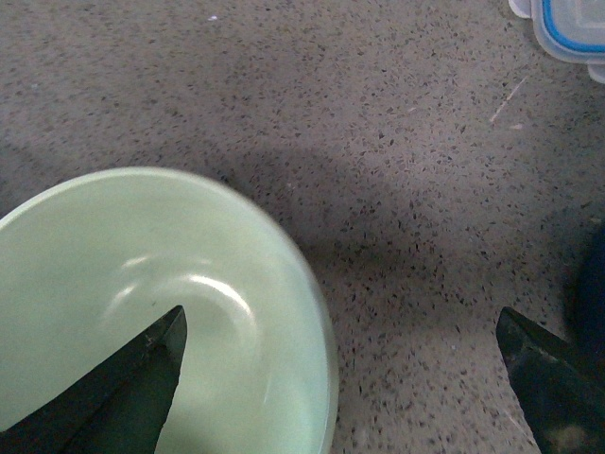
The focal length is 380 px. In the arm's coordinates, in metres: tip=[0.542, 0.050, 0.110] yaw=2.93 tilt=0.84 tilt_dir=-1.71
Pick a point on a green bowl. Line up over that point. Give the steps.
Green bowl: at (112, 248)
Going straight down, the gripper lands at: (332, 318)
Error right in the picture ≈ -0.089 m
Error up in the picture ≈ 0.031 m
Picture right, in the arm's axes = (cos(yaw), sin(yaw)) = (cos(2.93), sin(2.93)) = (-0.978, 0.210)
Picture up, in the arm's axes = (-sin(yaw), cos(yaw)) = (-0.210, -0.978)
Move = error right × picture right + error up × picture up = -0.089 × (-0.978, 0.210) + 0.031 × (-0.210, -0.978) = (0.081, -0.049) m
Target = tip + move = (0.542, 0.050) + (0.081, -0.049) = (0.623, 0.001) m
Distance to move = √(0.081² + (-0.049)²) = 0.095 m
Already lined up (within 0.02 m)? 0.095 ≥ 0.02, so no
